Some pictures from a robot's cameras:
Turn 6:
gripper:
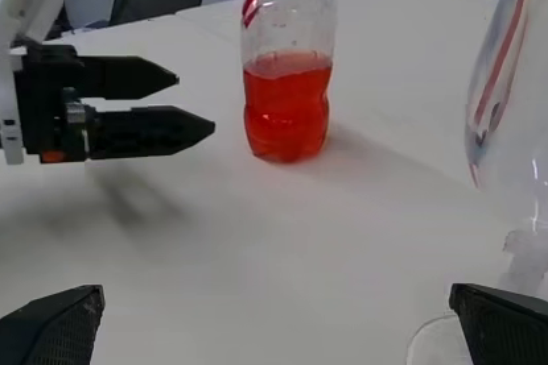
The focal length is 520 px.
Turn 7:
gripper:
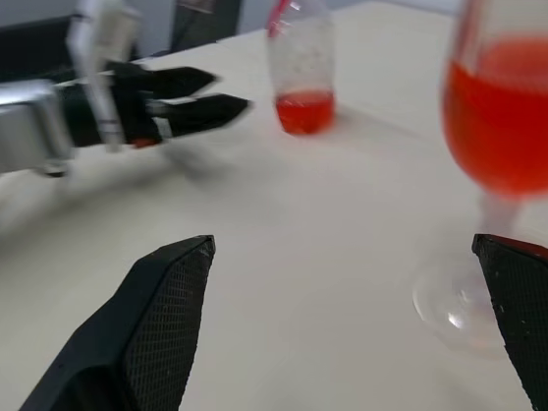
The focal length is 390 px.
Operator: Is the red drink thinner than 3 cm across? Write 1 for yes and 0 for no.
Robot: 0
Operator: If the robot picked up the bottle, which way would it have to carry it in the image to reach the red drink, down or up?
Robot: Down.
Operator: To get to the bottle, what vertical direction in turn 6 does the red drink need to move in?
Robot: Up.
